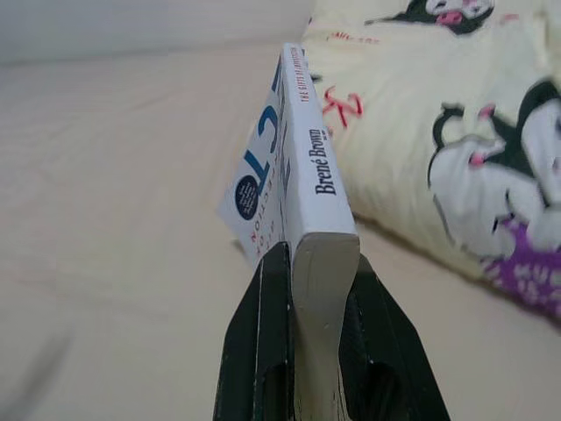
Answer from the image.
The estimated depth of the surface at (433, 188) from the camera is 266 millimetres.
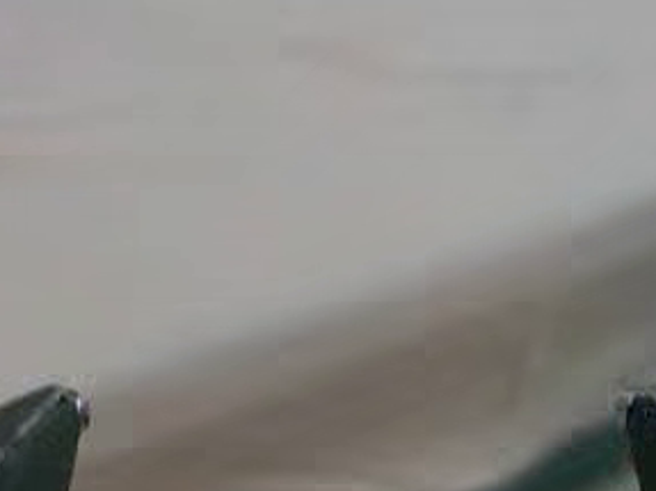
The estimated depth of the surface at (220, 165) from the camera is 614 millimetres.
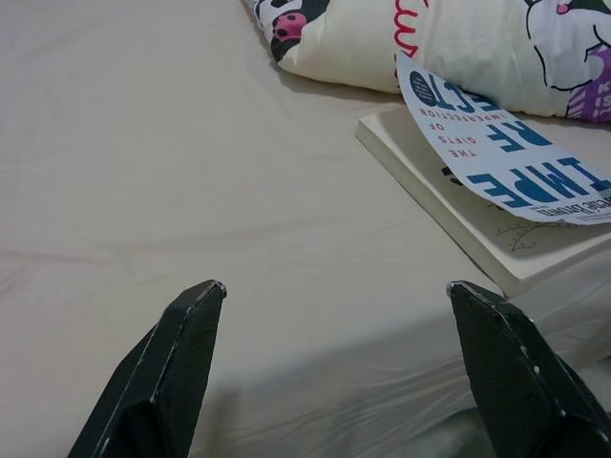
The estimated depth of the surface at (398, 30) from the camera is 362 millimetres.
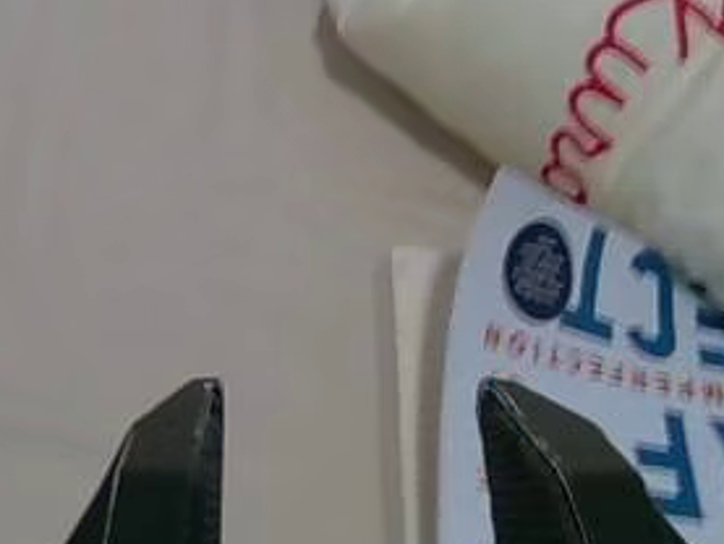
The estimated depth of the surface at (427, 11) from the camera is 414 millimetres.
